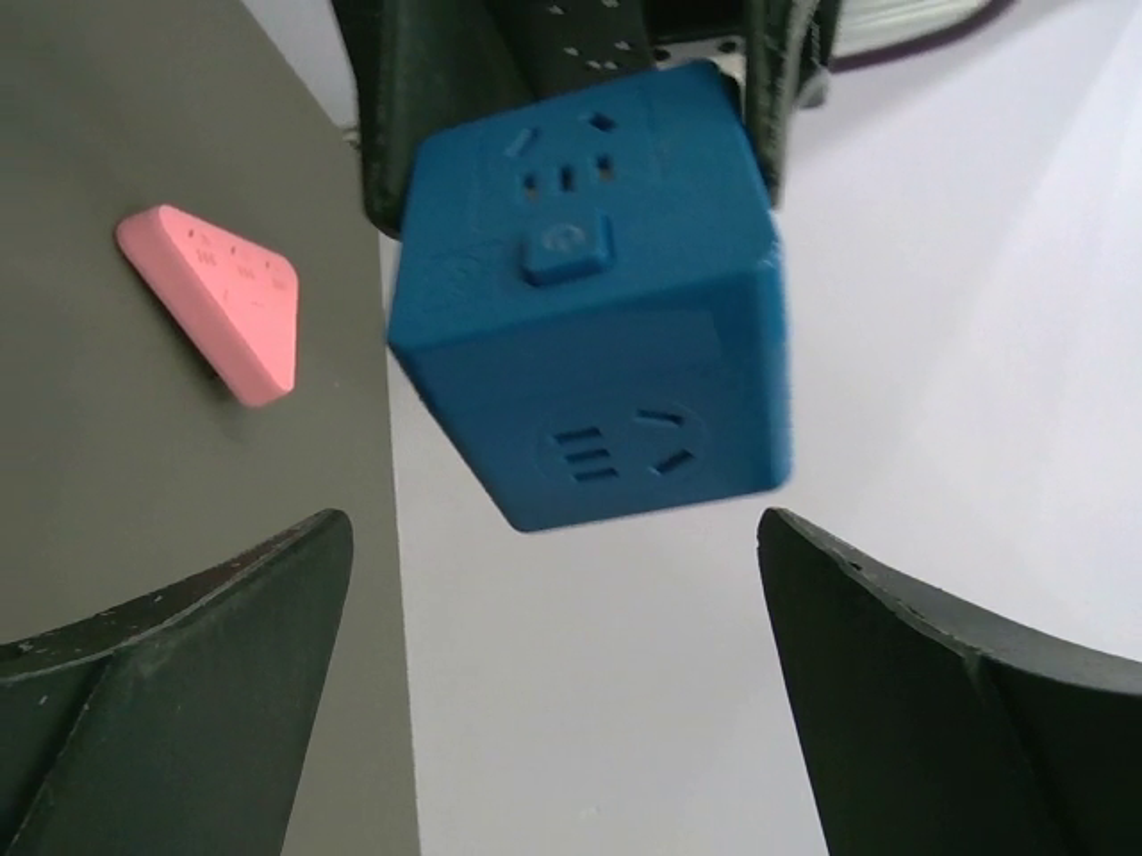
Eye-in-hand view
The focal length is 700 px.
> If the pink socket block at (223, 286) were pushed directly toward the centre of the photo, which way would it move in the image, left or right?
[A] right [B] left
[A]
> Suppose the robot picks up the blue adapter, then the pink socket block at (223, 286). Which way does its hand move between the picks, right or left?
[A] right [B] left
[B]
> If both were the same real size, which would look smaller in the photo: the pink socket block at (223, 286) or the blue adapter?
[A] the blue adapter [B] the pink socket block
[B]
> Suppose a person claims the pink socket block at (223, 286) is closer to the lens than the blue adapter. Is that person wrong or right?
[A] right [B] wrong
[B]
